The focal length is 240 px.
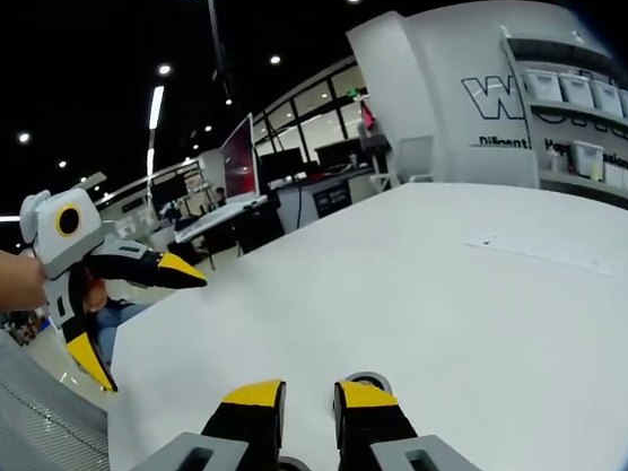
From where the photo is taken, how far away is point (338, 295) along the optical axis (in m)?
0.308

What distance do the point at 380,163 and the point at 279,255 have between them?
2.313 m

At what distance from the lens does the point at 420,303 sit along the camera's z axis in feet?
0.809

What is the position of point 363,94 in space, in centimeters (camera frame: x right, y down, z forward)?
(75.4, -220.7, 319.5)

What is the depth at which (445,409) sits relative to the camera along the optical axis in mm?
119

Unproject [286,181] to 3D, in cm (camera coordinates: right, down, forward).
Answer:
(-31.7, -63.4, 272.5)

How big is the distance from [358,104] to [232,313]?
147.38 inches

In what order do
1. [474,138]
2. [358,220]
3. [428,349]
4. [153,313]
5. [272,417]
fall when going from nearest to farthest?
[272,417] < [428,349] < [153,313] < [358,220] < [474,138]

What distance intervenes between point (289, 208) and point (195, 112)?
3009 mm

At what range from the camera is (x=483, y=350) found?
6.07 inches

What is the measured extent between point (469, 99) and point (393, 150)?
1017mm

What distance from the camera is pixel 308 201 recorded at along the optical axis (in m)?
2.128

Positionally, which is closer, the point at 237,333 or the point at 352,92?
the point at 237,333

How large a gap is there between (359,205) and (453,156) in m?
0.664

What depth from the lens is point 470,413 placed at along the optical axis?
106 mm

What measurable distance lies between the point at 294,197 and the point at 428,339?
6.424ft

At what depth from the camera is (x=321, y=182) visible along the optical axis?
2155mm

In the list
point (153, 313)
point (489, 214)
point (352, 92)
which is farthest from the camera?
point (352, 92)

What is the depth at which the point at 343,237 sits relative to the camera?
52.1 cm

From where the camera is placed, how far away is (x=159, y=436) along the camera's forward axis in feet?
0.414

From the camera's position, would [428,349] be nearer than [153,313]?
Yes

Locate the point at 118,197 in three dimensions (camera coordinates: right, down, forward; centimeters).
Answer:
(-418.3, -98.3, 384.8)
